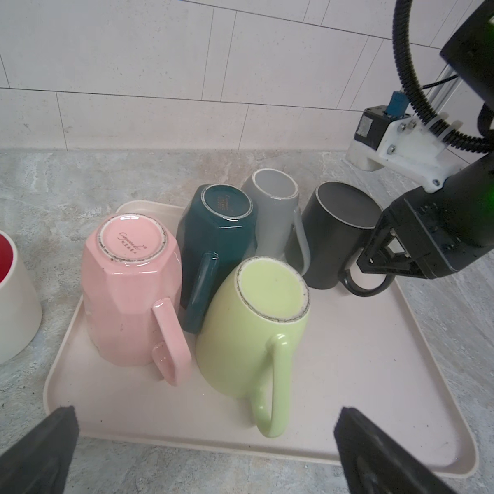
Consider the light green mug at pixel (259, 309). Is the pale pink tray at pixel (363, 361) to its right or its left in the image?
Right.
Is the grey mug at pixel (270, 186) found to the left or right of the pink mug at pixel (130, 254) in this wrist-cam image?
Right.
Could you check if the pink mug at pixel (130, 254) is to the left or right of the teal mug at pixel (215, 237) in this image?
Left.
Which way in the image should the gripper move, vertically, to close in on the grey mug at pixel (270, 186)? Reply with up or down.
Up.
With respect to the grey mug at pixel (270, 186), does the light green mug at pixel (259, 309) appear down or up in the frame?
Down.
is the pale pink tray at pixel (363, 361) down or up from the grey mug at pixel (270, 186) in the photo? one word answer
Down.
